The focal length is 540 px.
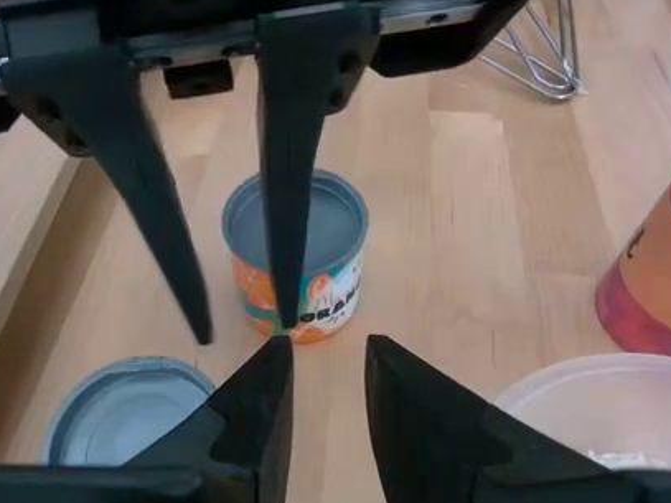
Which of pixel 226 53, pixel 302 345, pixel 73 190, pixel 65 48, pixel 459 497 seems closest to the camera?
pixel 459 497

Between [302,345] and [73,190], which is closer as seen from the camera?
[302,345]

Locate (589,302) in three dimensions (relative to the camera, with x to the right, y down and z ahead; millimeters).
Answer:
(127, 26, 284)

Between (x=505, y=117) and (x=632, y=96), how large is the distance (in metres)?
0.09

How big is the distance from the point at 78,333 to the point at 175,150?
0.14m

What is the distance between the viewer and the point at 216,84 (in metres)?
0.17

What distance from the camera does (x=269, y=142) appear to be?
13.8cm

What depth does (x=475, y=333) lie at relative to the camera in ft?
0.88

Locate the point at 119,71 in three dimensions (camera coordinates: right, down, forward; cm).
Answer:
(-5.1, -4.3, 12.2)

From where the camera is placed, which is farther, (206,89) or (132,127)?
(206,89)

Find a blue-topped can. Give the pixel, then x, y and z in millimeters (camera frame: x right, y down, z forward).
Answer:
(129,427), at (-71, 61, 176)

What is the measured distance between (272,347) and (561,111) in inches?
13.62

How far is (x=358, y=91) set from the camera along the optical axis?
0.39 m

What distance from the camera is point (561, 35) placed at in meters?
0.43

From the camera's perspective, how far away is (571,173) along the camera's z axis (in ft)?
1.12

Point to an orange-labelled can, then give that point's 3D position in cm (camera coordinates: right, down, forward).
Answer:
(330, 286), at (-0.3, 1.5, 23.3)

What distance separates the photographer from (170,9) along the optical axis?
5.01 inches

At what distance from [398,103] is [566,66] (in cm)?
12.6

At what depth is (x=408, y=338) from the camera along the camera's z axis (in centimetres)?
26.6
